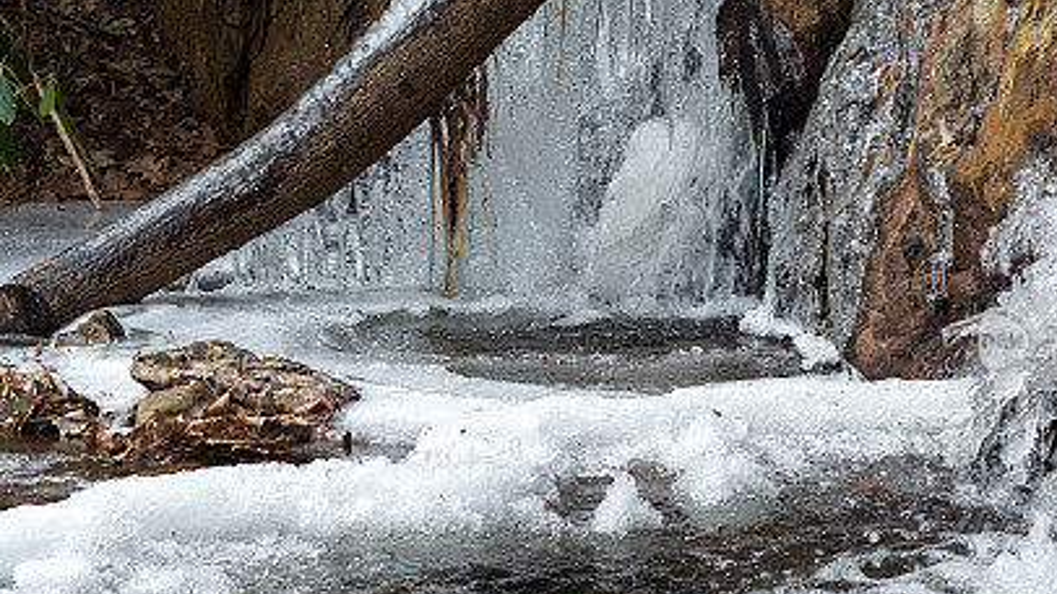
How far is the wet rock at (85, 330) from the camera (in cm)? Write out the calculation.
Endpoints: (54, 344), (122, 324)
Real span: about 24.6 cm
Span in pixels = sqrt((122 - 54)^2 + (344 - 324)^2) = 71 px
Focal length: about 1620 px
Distance = focal length * real span / span in pixels = 1620 * 24.6 / 71 = 561.3 cm
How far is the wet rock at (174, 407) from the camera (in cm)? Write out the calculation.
Endpoints: (133, 413), (216, 394)
Real span: about 21.8 cm
Span in pixels = sqrt((216 - 133)^2 + (413 - 394)^2) = 85 px
Distance = focal length * real span / span in pixels = 1620 * 21.8 / 85 = 415.5 cm
